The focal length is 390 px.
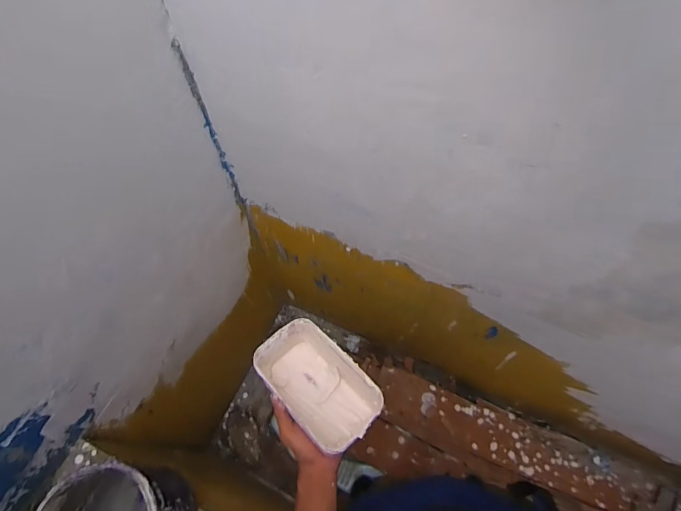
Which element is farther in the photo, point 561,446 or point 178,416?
point 561,446

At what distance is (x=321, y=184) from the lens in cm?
83.8

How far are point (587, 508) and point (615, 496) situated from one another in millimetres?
105

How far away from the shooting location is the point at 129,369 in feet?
2.785

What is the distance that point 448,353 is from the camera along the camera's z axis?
1.470m

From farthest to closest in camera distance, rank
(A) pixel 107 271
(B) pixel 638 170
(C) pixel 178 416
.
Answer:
(C) pixel 178 416 → (A) pixel 107 271 → (B) pixel 638 170

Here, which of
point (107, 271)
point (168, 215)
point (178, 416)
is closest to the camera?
point (107, 271)

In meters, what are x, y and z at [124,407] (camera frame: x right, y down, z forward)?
(-0.488, 0.342, 0.886)

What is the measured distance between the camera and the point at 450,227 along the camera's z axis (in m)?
0.745

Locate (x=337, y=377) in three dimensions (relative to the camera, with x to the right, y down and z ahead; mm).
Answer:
(-5, 194, 625)

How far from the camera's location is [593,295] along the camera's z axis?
0.731 metres

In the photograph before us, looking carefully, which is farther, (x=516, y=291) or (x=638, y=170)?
(x=516, y=291)

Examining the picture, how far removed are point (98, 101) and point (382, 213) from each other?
52.0 cm

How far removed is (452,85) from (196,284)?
77.0 cm

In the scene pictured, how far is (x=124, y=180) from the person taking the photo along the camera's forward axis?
680 millimetres

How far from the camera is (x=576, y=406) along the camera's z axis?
128.7 cm

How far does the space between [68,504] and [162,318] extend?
376mm

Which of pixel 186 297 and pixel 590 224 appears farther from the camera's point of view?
pixel 186 297

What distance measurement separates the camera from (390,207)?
2.561 feet

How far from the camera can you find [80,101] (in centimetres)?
57.9

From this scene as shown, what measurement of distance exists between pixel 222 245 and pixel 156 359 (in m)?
0.322

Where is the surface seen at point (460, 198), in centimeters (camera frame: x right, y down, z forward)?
(20.3, -9.7, 66.7)

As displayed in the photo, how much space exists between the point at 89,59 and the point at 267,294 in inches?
38.20
